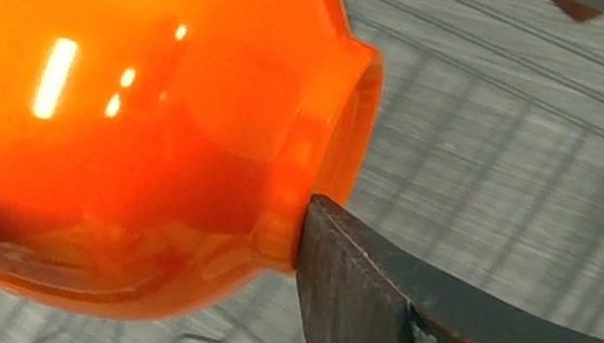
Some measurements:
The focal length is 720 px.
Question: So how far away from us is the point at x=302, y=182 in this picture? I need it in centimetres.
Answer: 13.7 centimeters

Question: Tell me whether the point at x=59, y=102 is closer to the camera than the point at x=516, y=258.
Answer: Yes

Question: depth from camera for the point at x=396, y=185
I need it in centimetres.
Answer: 43.8 centimeters

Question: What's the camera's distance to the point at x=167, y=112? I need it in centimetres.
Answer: 12.1 centimeters

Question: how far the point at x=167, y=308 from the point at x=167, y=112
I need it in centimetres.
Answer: 4.4 centimeters

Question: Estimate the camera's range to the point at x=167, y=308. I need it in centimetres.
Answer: 14.4 centimeters

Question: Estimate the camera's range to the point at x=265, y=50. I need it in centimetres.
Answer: 13.2 centimeters

